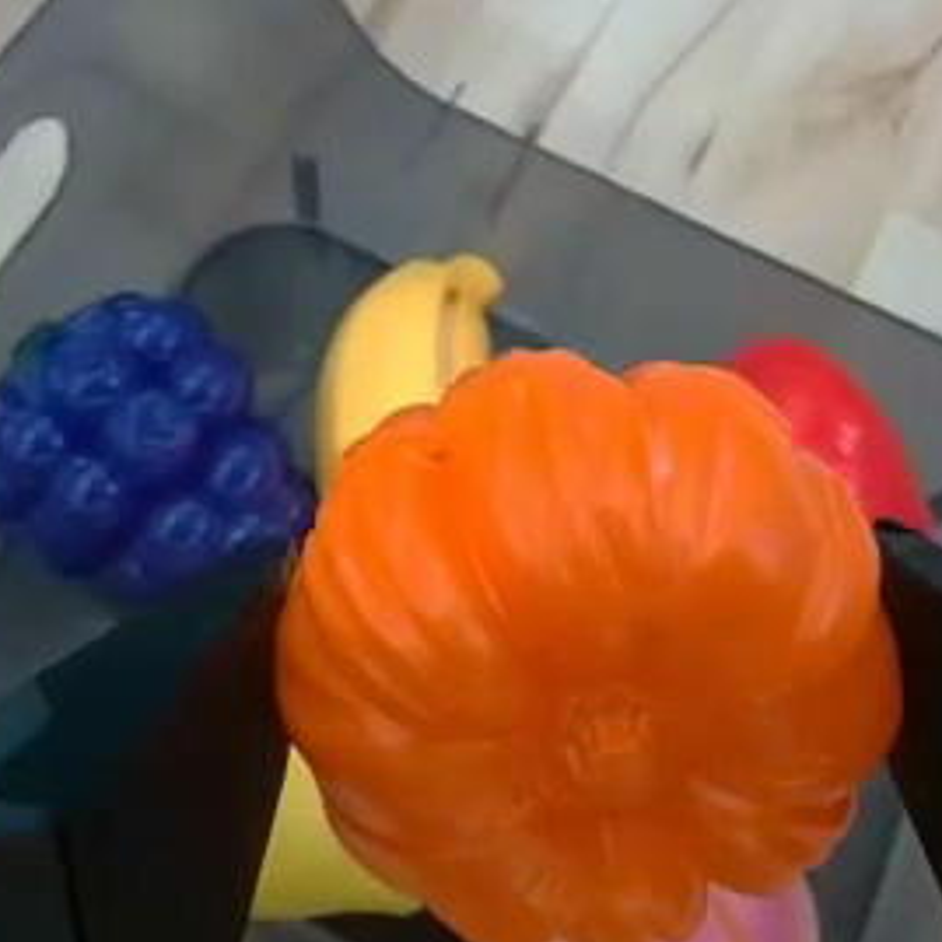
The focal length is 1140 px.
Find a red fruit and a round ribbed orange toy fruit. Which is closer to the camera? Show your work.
Red fruit: pixel (842, 425), depth ≈ 18.3 cm
Round ribbed orange toy fruit: pixel (590, 667), depth ≈ 8.0 cm
Compare the depths: 8.0 < 18.3
Answer: round ribbed orange toy fruit
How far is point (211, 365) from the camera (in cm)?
18.7
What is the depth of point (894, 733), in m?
0.092
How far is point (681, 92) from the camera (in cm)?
27.1
